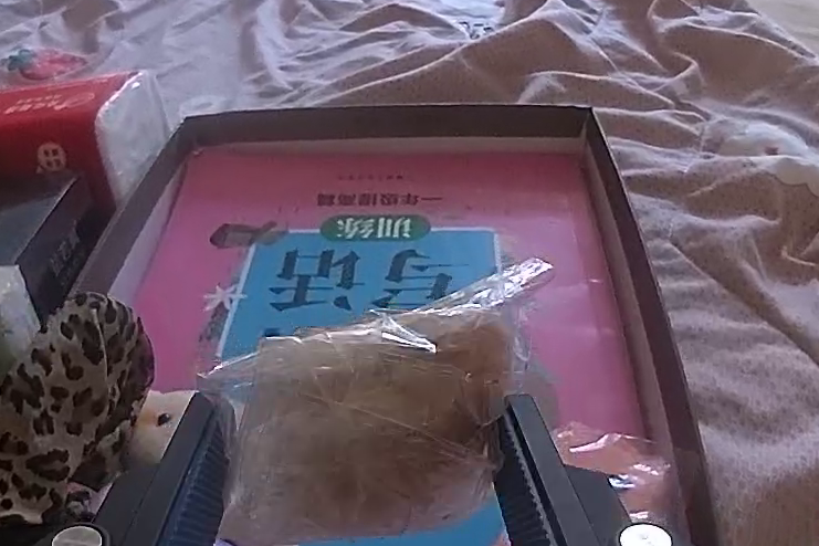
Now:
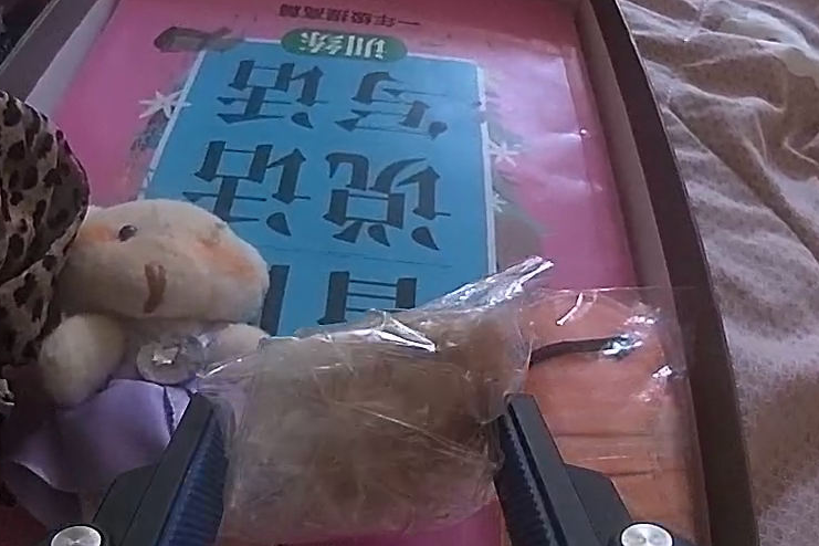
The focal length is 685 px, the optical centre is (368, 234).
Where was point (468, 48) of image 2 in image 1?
[485, 216]
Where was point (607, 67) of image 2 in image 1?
[608, 215]
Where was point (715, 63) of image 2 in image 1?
[713, 189]
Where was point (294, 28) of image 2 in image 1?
[331, 216]
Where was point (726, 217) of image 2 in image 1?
[724, 338]
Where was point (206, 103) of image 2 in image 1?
[259, 294]
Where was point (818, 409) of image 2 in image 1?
[814, 500]
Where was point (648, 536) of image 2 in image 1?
on the gripper
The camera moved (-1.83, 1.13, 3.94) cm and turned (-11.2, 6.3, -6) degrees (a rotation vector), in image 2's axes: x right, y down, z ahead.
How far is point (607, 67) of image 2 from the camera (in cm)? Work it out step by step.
In image 1: (608, 215)
Lens distortion: too large to triangulate
Depth by eye: about 26.2 cm
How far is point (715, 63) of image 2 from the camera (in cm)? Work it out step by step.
In image 1: (713, 189)
Lens distortion: too large to triangulate
Depth by eye: about 28.2 cm
